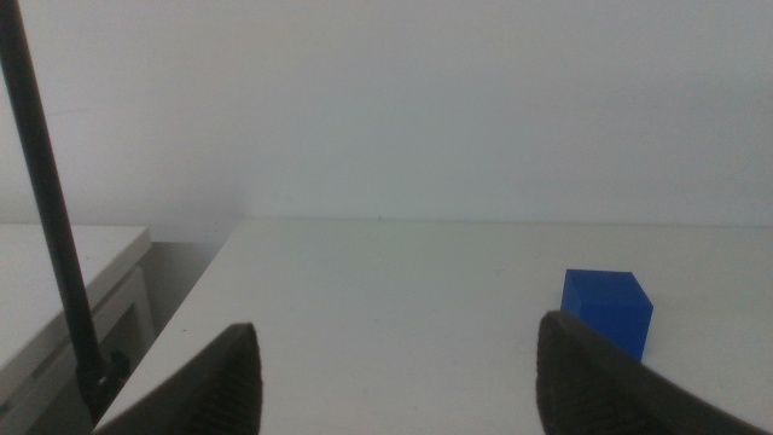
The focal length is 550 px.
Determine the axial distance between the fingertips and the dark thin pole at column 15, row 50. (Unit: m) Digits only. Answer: 0.312
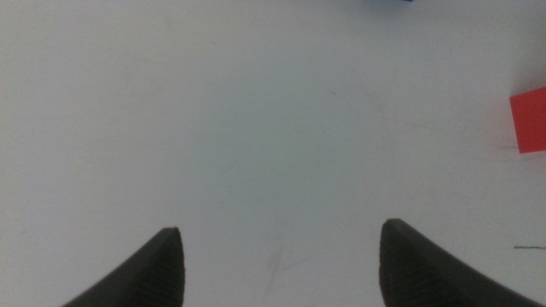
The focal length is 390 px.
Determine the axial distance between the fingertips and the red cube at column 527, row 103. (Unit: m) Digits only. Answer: 0.219
